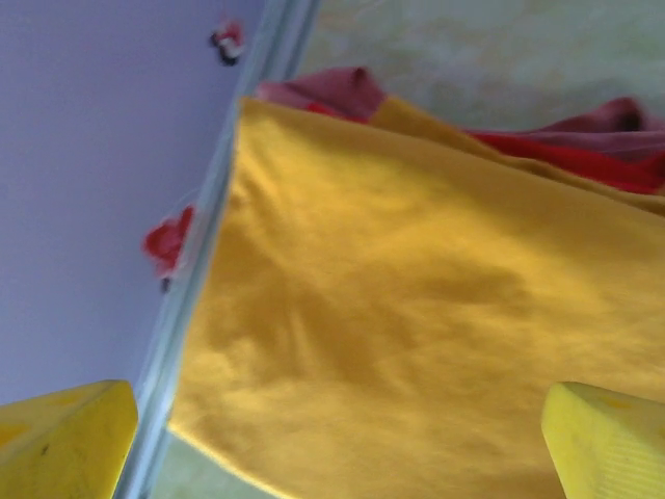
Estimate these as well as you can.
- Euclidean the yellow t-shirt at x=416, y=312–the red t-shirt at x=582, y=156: 11.6 cm.
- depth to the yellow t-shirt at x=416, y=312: 18.8 cm.
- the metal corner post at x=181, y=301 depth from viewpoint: 36.5 cm.
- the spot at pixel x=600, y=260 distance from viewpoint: 16.4 cm.
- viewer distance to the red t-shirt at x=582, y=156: 20.3 cm.
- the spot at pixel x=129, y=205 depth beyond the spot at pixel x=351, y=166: 10.9 cm.
